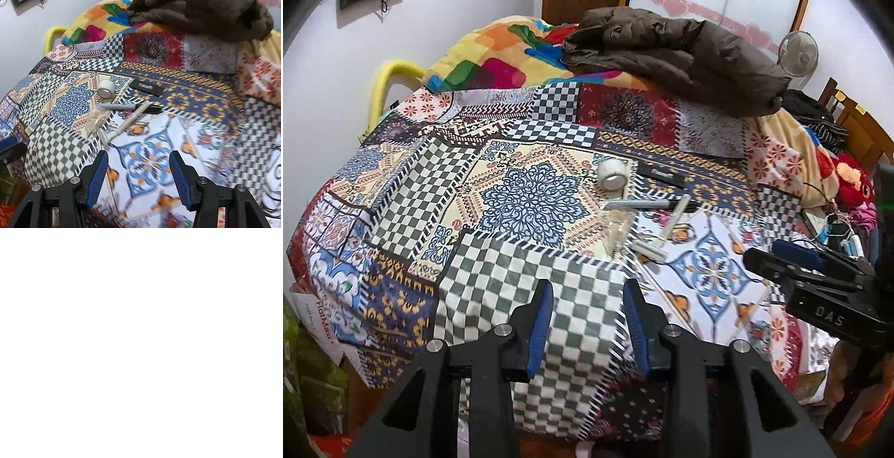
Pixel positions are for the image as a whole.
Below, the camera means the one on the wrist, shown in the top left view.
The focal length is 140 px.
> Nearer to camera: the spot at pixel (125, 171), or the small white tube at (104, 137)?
The spot at pixel (125, 171)
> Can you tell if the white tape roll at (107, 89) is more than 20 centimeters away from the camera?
Yes
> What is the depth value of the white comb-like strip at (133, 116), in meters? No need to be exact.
0.24 meters
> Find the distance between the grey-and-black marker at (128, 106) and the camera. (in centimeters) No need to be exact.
25 centimeters
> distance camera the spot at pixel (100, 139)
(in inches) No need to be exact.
9 inches
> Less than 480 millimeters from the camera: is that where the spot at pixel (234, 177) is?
Yes
